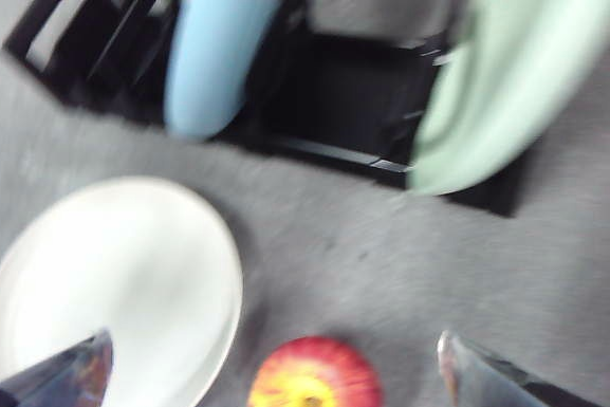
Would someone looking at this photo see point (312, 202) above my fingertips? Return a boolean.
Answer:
True
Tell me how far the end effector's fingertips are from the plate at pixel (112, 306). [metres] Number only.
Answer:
0.251
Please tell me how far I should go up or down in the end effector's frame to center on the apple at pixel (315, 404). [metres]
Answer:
0.085 down
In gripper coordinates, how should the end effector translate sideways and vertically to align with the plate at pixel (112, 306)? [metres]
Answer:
0.123 left, then 0.092 down
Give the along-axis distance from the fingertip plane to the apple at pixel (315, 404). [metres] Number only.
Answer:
0.080
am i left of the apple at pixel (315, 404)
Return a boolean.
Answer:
True
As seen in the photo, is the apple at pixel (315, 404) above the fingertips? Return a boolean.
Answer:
False
